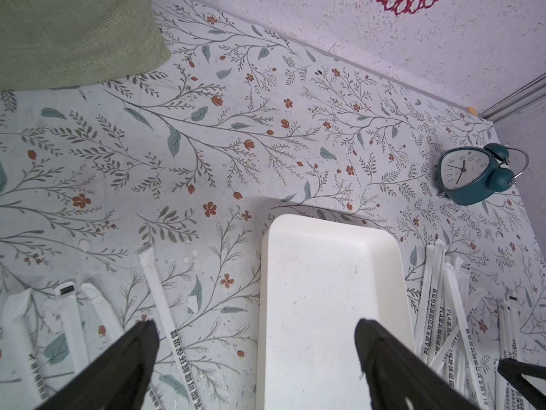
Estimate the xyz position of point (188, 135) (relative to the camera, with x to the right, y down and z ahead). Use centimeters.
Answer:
(-10.8, -8.2, 28.7)

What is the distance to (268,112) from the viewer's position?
1.139 feet

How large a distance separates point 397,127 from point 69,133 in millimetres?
520

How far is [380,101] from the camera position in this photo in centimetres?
46.8

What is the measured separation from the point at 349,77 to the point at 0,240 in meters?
0.53

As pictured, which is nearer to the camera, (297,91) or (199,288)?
(199,288)

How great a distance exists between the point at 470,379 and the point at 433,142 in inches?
15.49

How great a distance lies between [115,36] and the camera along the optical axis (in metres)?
0.21

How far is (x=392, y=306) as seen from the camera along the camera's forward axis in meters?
0.30

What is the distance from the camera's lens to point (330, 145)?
37.6cm

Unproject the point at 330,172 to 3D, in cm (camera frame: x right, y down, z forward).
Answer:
(8.8, -4.7, 35.9)

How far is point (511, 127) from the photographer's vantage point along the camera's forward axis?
2.040 ft

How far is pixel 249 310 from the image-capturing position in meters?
0.25

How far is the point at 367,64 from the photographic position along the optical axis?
0.49 m

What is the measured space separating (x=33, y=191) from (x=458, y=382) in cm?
55.7

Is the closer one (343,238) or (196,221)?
(196,221)

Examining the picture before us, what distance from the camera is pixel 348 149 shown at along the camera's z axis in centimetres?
39.0

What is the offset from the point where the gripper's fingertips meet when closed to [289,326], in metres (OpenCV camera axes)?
(0.020, 0.074, 0.157)

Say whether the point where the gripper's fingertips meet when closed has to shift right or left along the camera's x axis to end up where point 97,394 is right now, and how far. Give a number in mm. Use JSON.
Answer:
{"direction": "left", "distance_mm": 44}

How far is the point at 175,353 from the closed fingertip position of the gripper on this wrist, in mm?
166

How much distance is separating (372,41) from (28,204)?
587mm

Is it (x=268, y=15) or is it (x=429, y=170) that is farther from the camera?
(x=429, y=170)

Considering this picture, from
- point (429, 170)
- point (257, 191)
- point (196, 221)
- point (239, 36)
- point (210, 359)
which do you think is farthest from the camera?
point (429, 170)

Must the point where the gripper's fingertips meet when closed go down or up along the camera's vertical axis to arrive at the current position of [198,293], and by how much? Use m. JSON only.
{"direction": "down", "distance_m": 0.037}

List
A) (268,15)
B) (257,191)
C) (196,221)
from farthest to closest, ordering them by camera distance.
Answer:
(268,15) → (257,191) → (196,221)

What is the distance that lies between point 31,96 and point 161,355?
0.914ft

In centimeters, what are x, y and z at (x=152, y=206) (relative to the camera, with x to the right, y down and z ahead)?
(-13.1, 0.2, 24.6)
